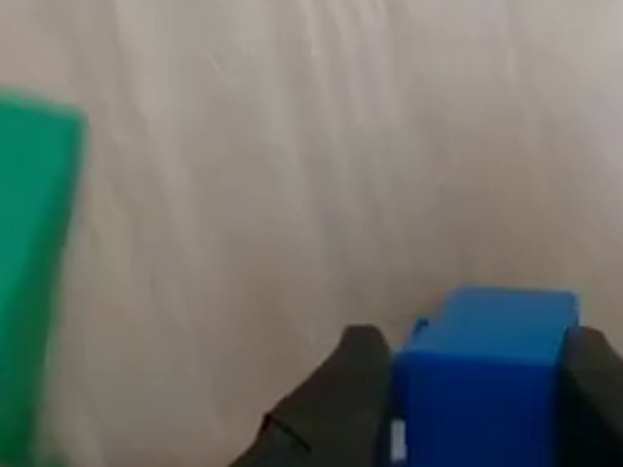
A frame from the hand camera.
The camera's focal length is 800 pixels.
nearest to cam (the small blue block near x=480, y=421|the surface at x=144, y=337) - the small blue block near x=480, y=421
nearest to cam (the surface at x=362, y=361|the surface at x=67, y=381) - the surface at x=362, y=361
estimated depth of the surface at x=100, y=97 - 14.6 centimetres
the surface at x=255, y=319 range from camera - 14.2 centimetres
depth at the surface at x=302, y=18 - 13.7 centimetres
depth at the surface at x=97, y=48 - 14.6 centimetres
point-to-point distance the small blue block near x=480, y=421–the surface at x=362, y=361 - 1.5 centimetres
